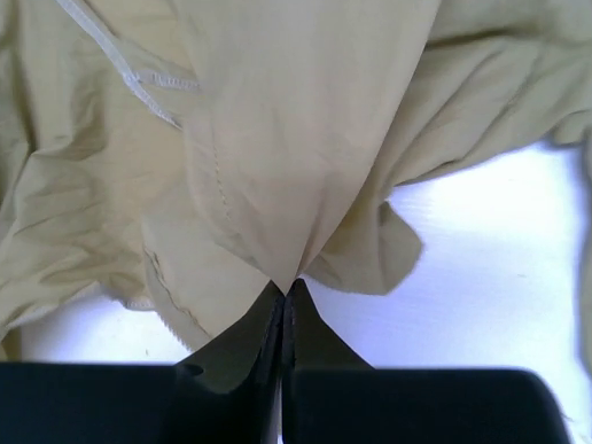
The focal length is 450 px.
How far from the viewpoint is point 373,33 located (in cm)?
17.8

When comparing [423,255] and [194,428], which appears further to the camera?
[423,255]

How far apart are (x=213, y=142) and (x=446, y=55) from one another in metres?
0.135

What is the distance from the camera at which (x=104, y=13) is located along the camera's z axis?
0.280 metres

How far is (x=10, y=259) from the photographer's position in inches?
10.20

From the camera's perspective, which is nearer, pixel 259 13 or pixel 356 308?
pixel 259 13

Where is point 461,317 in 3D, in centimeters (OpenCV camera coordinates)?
(10.8, 6.2, 28.7)

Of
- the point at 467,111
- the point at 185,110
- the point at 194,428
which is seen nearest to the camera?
the point at 194,428

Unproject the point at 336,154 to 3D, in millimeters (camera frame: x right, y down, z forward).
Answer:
(16, -26, 176)

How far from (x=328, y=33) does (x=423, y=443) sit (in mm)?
175

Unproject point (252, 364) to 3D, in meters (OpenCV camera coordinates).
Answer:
(-0.008, 0.025, 0.079)

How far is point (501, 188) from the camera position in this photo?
273 mm

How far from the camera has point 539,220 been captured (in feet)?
0.894

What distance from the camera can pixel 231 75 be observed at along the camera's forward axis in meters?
0.212

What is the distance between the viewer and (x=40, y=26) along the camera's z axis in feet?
0.905

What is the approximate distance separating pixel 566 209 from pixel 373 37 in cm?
17.6

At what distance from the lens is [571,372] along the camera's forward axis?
0.283m

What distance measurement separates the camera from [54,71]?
0.901ft

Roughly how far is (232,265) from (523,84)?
0.632 ft

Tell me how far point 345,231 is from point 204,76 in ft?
0.398

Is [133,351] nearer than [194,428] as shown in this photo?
No

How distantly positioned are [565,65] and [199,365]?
265 millimetres

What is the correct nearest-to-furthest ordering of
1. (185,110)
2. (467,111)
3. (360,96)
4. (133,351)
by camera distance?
(360,96) < (467,111) < (185,110) < (133,351)
